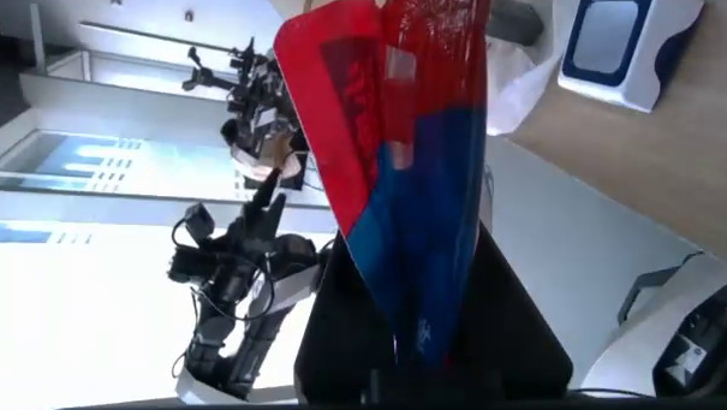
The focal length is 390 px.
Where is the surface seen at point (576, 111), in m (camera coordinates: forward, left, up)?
(0.482, -0.266, 0.117)

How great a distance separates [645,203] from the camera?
15.75 inches

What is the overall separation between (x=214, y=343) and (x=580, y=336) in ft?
3.735

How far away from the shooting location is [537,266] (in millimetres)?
1424

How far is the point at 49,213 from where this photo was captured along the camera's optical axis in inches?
113.07

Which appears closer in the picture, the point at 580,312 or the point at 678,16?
the point at 678,16

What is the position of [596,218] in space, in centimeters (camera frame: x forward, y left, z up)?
(122.7, -74.0, -4.2)

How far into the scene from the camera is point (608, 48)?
0.381 m

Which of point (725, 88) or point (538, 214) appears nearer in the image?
point (725, 88)

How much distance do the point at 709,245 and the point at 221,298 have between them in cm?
60.7

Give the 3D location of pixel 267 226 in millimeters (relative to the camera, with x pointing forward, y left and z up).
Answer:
(612, 149, -34)

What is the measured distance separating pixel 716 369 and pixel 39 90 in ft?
16.966

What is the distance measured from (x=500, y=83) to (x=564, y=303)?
100.8cm

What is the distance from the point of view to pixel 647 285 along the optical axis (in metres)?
0.919

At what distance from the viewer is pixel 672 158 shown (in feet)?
1.243

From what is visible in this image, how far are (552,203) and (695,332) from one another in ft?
2.075

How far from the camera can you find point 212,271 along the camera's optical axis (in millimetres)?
597

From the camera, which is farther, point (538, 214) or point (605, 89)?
point (538, 214)

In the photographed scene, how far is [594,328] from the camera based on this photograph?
1.208m

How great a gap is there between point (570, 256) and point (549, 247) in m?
0.087

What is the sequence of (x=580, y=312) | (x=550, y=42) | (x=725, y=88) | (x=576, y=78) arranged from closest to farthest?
(x=725, y=88)
(x=576, y=78)
(x=550, y=42)
(x=580, y=312)

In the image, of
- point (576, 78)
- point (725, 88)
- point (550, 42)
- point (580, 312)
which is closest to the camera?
point (725, 88)

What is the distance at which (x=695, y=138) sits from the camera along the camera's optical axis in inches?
14.22
